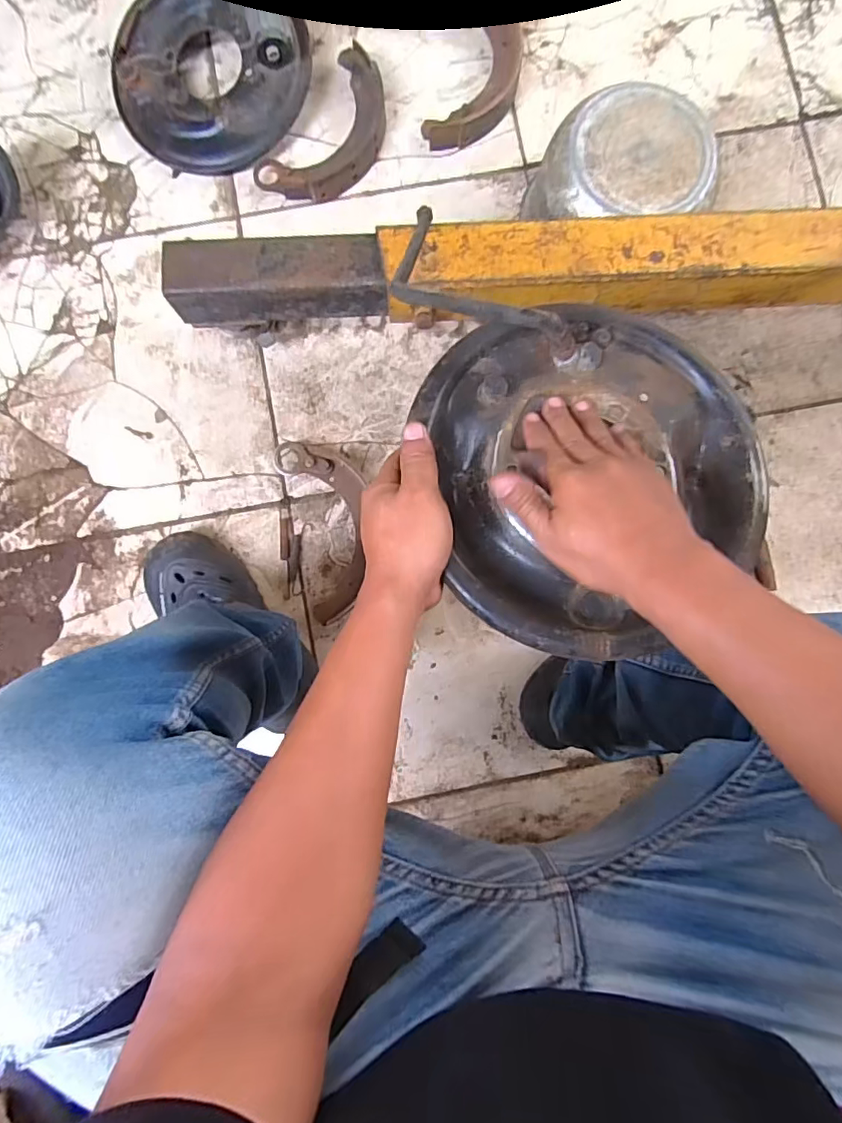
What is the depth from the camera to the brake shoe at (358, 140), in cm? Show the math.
Edges: (364, 49), (259, 189)
Actual size parallel to the image plane ≈ 23.7 cm
Size in pixels = √((364 - 259)² + (189 - 49)²) = 175 px
Focal length ≈ 540 px
Distance = focal length · actual size / size in pixels = 540 · 23.7 / 175 = 73.1 cm
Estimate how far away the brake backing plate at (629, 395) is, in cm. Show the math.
Edges: (407, 416), (753, 419)
Actual size parallel to the image plane ≈ 25.4 cm
Size in pixels = √((753 - 407)² + (419 - 416)²) = 346 px
Distance = focal length · actual size / size in pixels = 540 · 25.4 / 346 = 39.6 cm
